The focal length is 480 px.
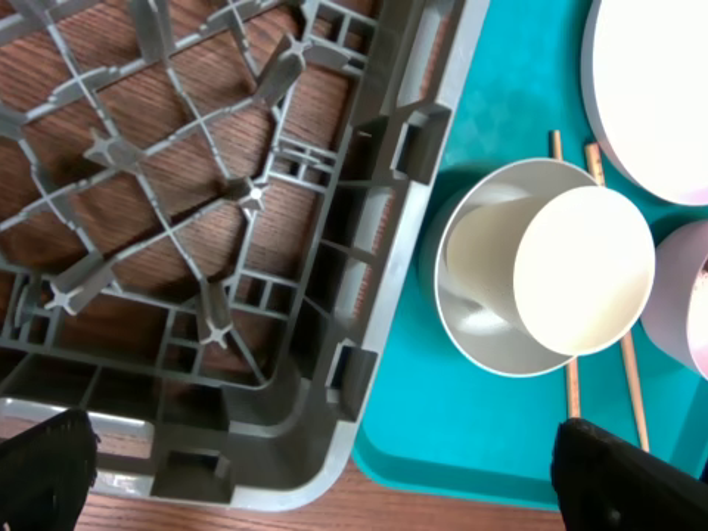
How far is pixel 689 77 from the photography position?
1.087 ft

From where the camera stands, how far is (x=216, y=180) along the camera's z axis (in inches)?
9.72

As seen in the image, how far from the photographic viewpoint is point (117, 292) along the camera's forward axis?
8.89 inches

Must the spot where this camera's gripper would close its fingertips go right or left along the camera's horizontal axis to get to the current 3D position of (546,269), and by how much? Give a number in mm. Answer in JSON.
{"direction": "right", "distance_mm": 91}

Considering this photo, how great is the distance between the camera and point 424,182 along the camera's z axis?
17.9cm

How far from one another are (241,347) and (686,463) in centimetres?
36.0

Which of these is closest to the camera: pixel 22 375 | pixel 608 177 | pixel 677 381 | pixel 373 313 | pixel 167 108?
pixel 373 313

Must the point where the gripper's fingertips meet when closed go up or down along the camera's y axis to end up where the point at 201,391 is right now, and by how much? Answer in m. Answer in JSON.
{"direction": "down", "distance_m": 0.032}

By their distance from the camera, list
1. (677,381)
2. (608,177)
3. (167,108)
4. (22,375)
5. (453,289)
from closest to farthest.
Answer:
1. (22,375)
2. (167,108)
3. (453,289)
4. (608,177)
5. (677,381)

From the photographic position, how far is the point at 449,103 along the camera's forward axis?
6.93 inches

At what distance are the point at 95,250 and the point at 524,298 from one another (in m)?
0.20

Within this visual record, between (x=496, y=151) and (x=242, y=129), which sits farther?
(x=496, y=151)

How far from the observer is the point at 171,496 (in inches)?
6.52

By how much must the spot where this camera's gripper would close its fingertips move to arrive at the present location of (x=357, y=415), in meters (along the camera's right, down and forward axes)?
(0.008, 0.024, 0.090)

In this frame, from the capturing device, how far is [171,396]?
0.775 ft

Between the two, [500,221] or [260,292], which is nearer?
[500,221]

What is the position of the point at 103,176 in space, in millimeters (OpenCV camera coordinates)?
(-119, -42, 220)

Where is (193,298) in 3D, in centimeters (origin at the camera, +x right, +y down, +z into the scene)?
(-8.3, 1.7, 24.4)

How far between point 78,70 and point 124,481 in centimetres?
18.5

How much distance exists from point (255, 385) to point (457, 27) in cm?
19.5

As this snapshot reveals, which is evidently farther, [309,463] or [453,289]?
[453,289]

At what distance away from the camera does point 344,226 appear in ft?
0.78

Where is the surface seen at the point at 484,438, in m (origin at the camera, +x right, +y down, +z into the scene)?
(0.088, 0.117, 0.328)

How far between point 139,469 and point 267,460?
5.2cm

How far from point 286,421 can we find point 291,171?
127 millimetres

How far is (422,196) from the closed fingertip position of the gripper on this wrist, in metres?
0.11

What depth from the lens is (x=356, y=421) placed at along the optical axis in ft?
0.61
